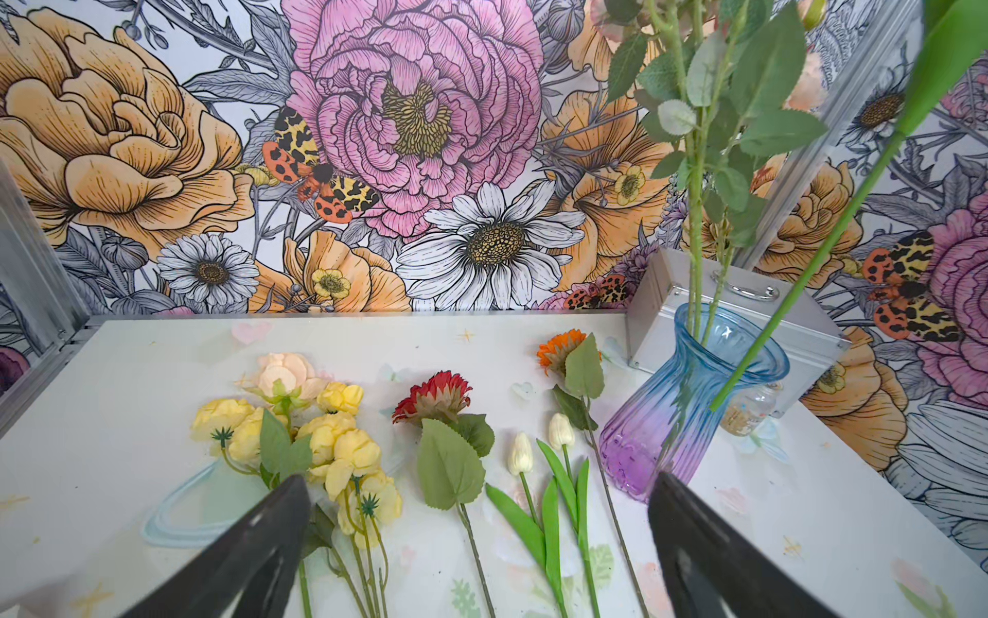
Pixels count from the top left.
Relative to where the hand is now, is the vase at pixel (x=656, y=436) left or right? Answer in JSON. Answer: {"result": "right"}
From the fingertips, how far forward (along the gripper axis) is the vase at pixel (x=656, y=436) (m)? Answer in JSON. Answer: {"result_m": 0.22}
